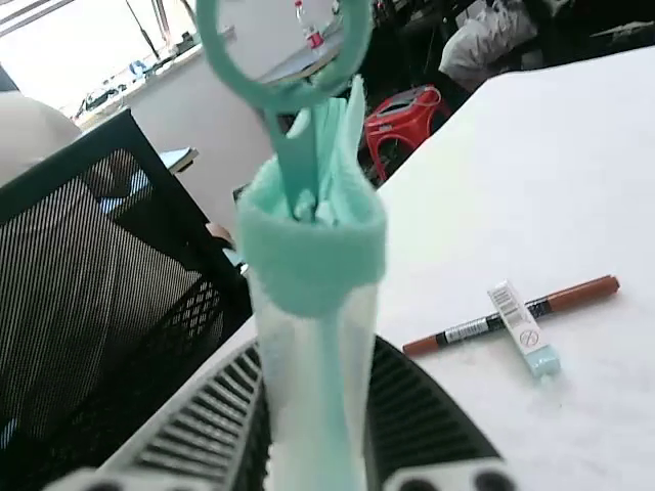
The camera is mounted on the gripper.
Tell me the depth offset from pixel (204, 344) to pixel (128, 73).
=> 65.1 inches.
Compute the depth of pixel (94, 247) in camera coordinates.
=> 25.2 inches.
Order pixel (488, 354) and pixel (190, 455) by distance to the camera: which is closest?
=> Pixel (190, 455).
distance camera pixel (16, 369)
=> 24.4 inches.
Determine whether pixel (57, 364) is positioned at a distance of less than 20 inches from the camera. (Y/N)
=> N.
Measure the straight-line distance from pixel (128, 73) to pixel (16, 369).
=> 86.4 inches.
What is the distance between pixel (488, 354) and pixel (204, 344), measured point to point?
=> 22.4 inches.
